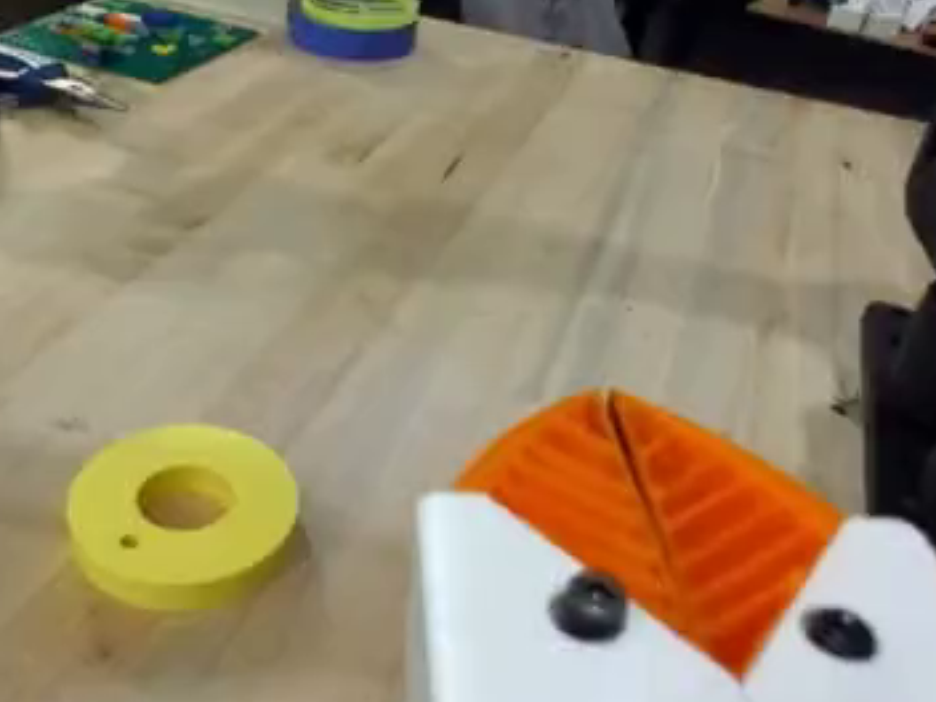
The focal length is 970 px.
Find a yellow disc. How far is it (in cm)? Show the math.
Pixel: (182, 498)
Edges: (70, 517), (296, 517)
Span in the image = 296 - 70 = 226 px
Actual span ≈ 8.5 cm
Depth = focal length * actual span / span in the image = 970 * 8.5 / 226 = 36.5 cm
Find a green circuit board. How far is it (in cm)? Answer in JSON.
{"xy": [152, 54], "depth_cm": 80.6}
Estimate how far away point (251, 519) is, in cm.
37.0
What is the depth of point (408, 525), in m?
0.397
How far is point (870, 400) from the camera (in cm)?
48.5
